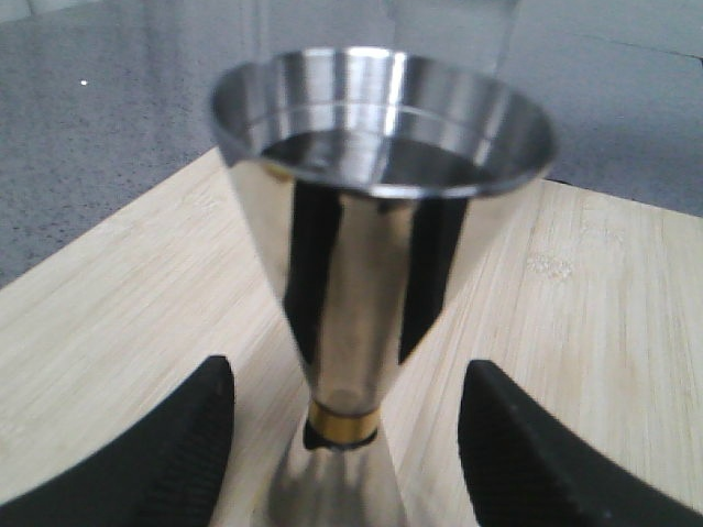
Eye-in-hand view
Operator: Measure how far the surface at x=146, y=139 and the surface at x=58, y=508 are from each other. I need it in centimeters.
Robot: Roughly 31.5 cm in a straight line.
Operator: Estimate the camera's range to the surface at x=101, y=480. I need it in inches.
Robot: Estimated at 2.8 in.
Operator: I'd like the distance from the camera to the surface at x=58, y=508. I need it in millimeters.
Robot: The surface at x=58, y=508 sits about 64 mm away.
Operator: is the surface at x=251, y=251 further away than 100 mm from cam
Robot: yes
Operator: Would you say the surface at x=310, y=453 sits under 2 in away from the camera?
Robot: no
